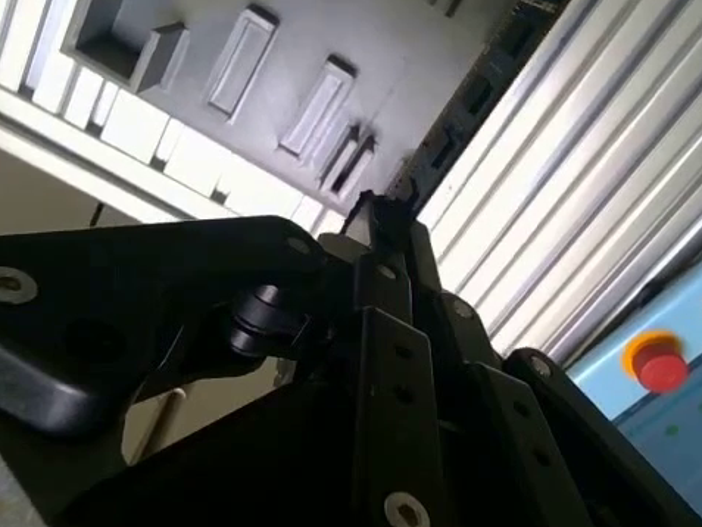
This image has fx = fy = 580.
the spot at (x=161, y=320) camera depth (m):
0.080
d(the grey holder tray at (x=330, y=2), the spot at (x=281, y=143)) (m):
0.077
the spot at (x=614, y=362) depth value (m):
0.357
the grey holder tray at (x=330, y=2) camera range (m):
0.295
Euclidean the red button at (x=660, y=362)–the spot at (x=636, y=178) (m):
0.109
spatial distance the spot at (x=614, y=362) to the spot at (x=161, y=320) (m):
0.341
